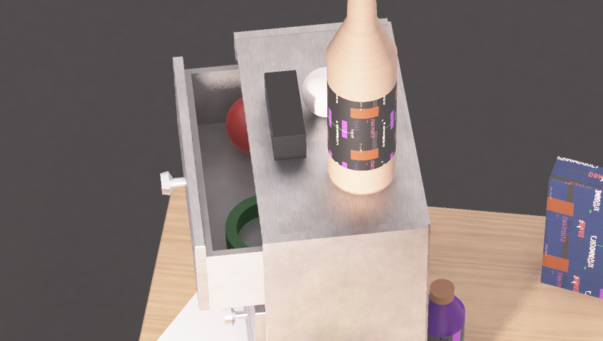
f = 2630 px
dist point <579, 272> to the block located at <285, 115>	2 feet
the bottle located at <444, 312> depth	10 feet
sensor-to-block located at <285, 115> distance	10 feet
